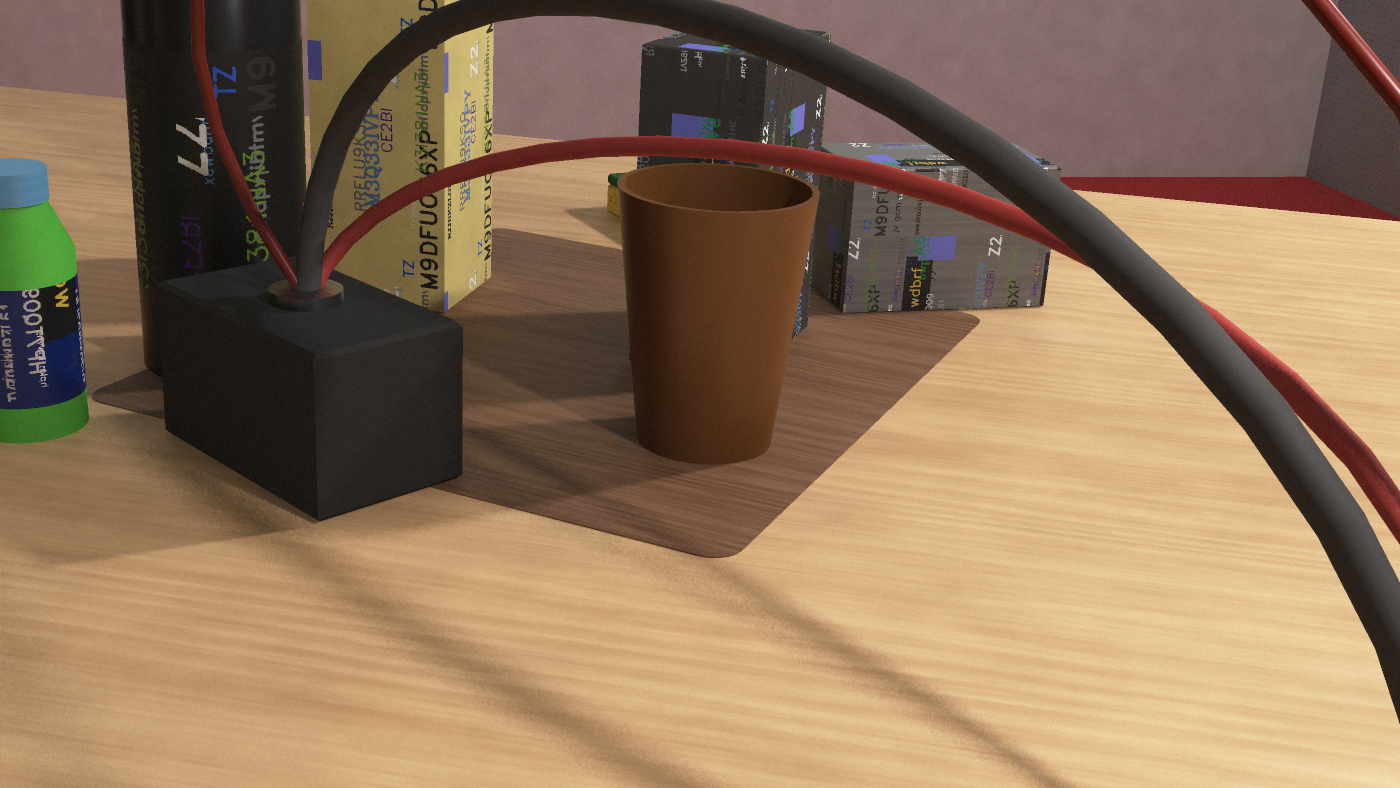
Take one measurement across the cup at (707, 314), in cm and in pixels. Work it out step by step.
Actual size ≈ 6.9 cm
Endpoints: (627, 314), (795, 314)
Size in the image = 795 − 627 = 168 px
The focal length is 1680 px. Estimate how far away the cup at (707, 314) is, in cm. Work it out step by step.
Distance = focal length × actual size ÷ size in the image = 1680 × 6.9 ÷ 168 = 69.0 cm
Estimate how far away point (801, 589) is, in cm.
60.4
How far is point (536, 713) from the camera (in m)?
0.517
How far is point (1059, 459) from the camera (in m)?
0.731
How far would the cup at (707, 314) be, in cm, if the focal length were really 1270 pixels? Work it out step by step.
Distance = focal length × actual size ÷ size in the image = 1270 × 6.9 ÷ 168 = 52.2 cm
